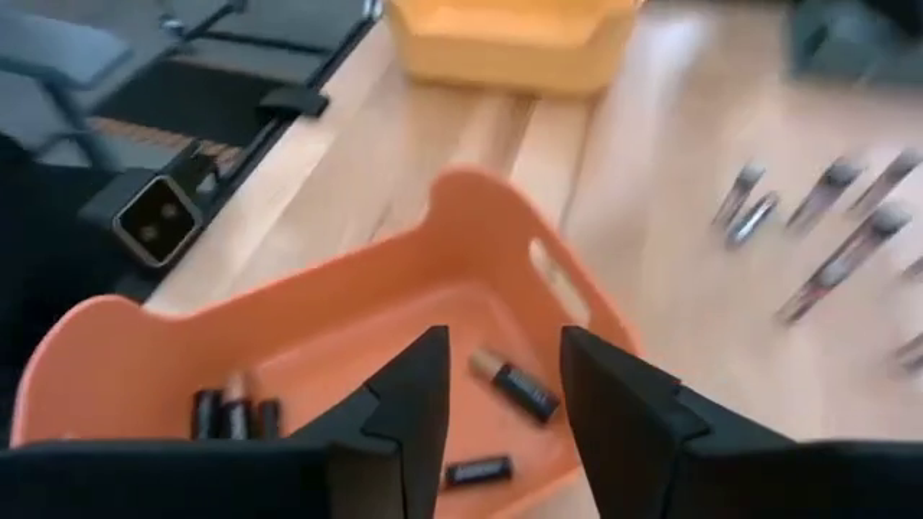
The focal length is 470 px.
To bring the orange tray at column 315, row 329 to the small battery at column 488, row 469, should the robot move it toward the left or the right side of the image? Format: JSON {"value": "right"}
Which vertical direction in the image is the small battery at column 488, row 469 from the orange tray at column 315, row 329? Answer up or down. Format: JSON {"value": "down"}
